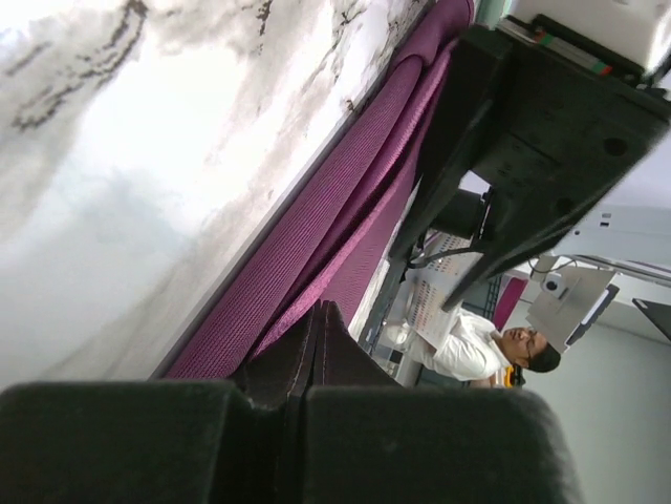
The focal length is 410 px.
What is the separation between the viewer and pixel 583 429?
2.682 m

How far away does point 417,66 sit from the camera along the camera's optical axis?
168mm

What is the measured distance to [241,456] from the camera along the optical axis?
44 millimetres

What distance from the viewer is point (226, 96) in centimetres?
7.1

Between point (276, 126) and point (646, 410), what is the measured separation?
11.609 feet

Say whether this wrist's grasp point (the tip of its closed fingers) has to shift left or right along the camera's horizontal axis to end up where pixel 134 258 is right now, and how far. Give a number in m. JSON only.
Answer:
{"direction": "left", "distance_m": 0.025}

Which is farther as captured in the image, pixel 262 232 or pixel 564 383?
pixel 564 383

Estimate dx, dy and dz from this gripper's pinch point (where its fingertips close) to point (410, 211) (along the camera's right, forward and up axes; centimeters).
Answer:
(4.5, 7.3, 4.3)

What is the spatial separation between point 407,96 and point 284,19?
0.295ft

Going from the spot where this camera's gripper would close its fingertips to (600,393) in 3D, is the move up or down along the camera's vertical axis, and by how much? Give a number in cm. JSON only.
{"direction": "down", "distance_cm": 91.5}

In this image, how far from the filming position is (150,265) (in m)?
0.066

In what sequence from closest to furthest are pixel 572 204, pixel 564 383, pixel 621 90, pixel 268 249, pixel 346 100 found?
pixel 268 249 → pixel 346 100 → pixel 621 90 → pixel 572 204 → pixel 564 383

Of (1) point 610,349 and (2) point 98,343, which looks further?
(1) point 610,349

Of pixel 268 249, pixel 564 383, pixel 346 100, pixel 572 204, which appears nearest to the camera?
pixel 268 249

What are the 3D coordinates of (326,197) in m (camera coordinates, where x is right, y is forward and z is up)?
(-0.003, 0.118, 0.017)

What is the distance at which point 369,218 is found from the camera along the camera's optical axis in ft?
0.473

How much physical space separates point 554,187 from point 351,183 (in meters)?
0.102

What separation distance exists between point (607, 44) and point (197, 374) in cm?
18.1

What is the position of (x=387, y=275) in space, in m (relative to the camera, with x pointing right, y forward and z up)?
(0.048, 0.404, -0.018)

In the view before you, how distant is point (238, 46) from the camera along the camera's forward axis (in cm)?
6.9

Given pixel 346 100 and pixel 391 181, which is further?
pixel 391 181

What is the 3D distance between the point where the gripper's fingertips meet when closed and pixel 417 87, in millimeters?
99

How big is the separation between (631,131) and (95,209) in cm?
17.1

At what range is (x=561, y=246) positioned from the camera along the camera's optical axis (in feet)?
1.512

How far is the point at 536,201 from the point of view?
0.604 ft

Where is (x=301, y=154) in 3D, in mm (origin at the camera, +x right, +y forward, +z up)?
(-10, 109, 27)

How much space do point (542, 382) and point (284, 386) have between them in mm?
3211
